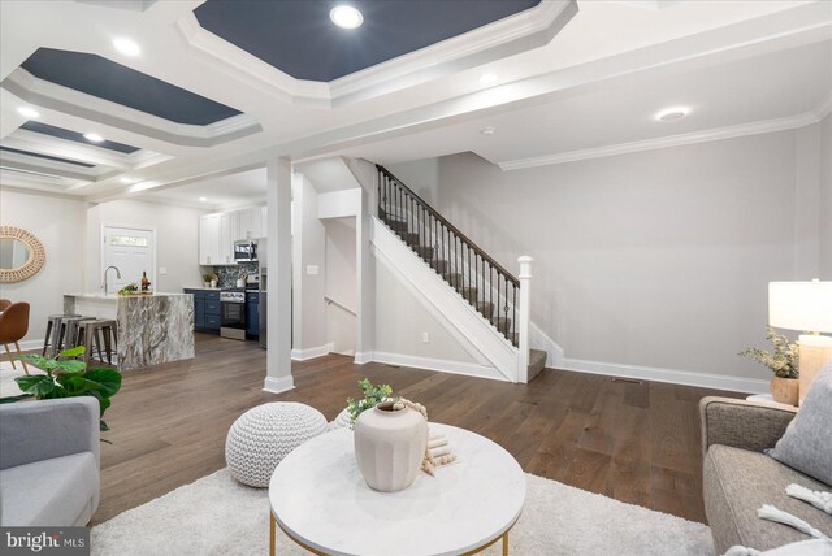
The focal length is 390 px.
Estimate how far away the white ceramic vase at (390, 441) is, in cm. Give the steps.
Endpoints: (389, 401), (389, 492)
Physical size ≈ 31.5 cm
Size in the image = 492 − 401 = 91 px
Depth = focal length × physical size / size in the image = 390 × 31.5 / 91 = 135.0 cm
